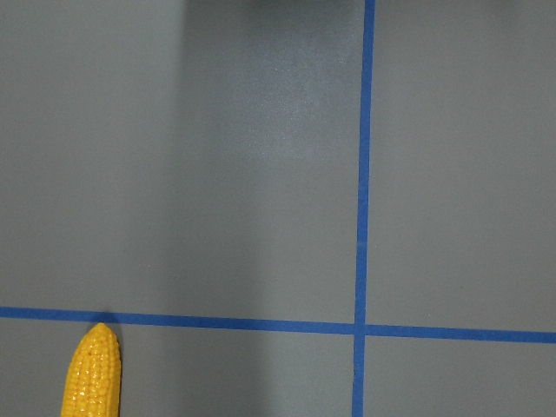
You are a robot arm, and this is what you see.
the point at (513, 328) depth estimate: 14.7 in
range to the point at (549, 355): 14.6 in
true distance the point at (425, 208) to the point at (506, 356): 6.2 in
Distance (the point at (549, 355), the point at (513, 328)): 1.6 in
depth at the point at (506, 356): 14.6 in
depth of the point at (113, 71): 15.8 in
